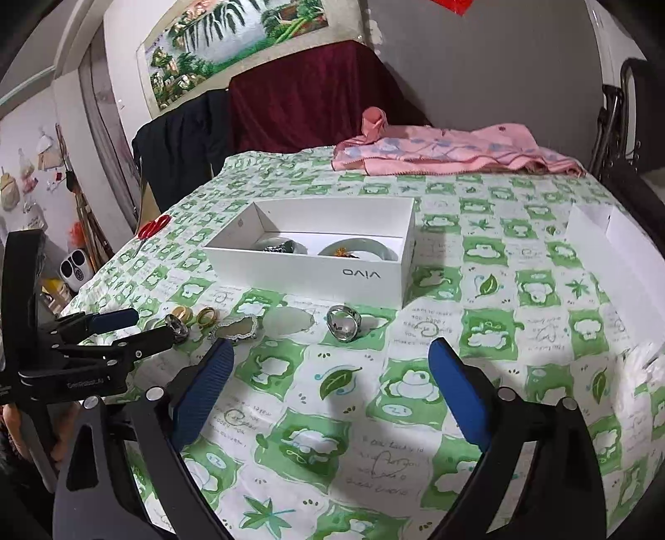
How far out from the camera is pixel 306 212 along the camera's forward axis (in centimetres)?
27.1

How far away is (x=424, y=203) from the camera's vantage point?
0.974 feet

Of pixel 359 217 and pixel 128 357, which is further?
pixel 359 217

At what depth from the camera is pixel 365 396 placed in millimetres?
136

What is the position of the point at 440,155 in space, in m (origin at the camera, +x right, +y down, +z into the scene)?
(0.195, -0.209, 0.388)

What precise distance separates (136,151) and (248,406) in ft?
4.000

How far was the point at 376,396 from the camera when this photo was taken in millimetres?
134

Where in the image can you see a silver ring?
[343,323]

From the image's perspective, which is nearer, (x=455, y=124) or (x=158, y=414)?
(x=158, y=414)

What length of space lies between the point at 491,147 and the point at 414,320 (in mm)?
463

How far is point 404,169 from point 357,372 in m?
0.333

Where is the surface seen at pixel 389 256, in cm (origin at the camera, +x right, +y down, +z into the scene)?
(5.2, -1.6, 22.3)

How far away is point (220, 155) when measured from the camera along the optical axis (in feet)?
2.656

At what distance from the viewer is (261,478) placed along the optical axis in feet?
0.338

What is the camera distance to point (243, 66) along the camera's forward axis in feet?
2.152

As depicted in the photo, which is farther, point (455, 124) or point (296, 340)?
point (455, 124)

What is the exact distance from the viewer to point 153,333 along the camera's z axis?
15.3cm

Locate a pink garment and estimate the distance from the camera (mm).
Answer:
[449, 150], 392 mm

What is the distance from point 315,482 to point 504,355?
0.444ft

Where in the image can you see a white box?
[316, 249]
